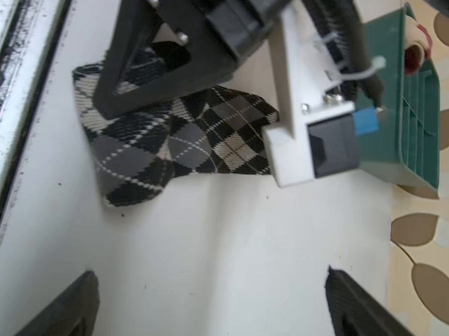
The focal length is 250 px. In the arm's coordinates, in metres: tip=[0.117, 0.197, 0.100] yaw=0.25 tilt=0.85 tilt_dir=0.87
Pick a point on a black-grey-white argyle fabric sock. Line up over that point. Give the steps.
Black-grey-white argyle fabric sock: at (198, 132)
Going straight down, the gripper lands at: (107, 222)
Error right in the image ≈ 0.058 m
Error up in the image ≈ 0.055 m
Image right, in the arm's axes = (cos(yaw), sin(yaw)) = (cos(0.25), sin(0.25)) = (0.969, 0.247)
Image up, in the arm's axes = (-sin(yaw), cos(yaw)) = (-0.247, 0.969)
Move = error right * image right + error up * image up = 0.058 * (0.969, 0.247) + 0.055 * (-0.247, 0.969) = (0.043, 0.068) m
New position = tip + move = (0.117, 0.197) + (0.043, 0.068) = (0.160, 0.265) m
Distance to move = sqrt(0.043^2 + 0.068^2) = 0.080 m
Already lined up (within 0.02 m)? 0.080 >= 0.02, so no
